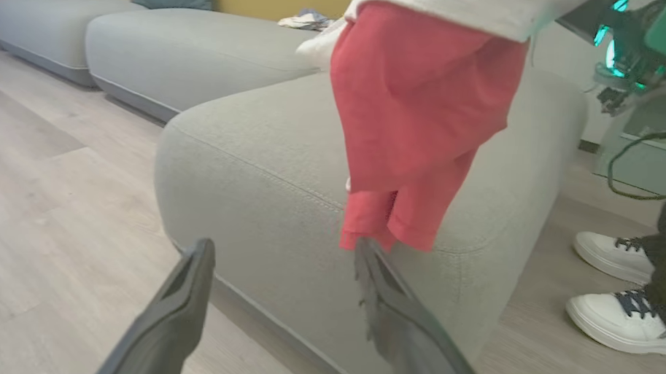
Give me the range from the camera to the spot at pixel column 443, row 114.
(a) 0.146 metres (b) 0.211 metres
b

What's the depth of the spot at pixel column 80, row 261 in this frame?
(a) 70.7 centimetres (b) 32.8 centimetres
a

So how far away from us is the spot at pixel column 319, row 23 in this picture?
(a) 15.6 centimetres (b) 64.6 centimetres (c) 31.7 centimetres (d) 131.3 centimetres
d

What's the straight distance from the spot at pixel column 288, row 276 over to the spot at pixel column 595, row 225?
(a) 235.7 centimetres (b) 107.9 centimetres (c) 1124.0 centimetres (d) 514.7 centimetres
b

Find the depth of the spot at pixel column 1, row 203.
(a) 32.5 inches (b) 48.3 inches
a

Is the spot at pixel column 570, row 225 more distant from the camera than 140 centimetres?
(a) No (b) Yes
a

